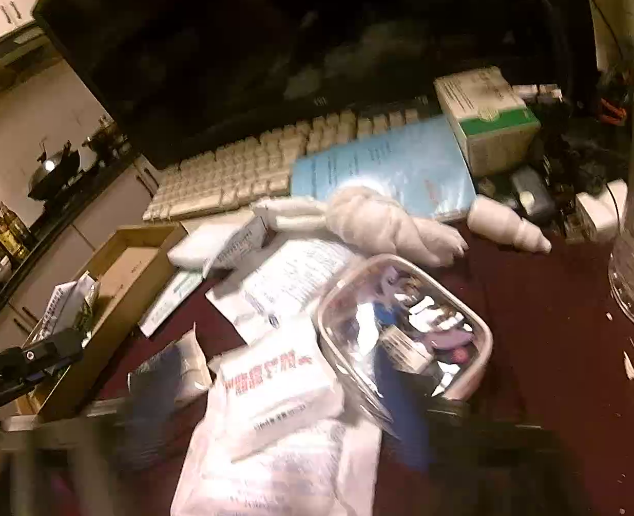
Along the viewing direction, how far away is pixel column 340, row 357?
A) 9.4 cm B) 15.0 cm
B

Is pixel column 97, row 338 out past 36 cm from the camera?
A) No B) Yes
A

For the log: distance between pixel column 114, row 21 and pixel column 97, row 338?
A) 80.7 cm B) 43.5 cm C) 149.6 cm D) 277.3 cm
B

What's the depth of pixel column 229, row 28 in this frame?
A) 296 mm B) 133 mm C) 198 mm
A

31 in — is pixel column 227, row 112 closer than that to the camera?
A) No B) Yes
B

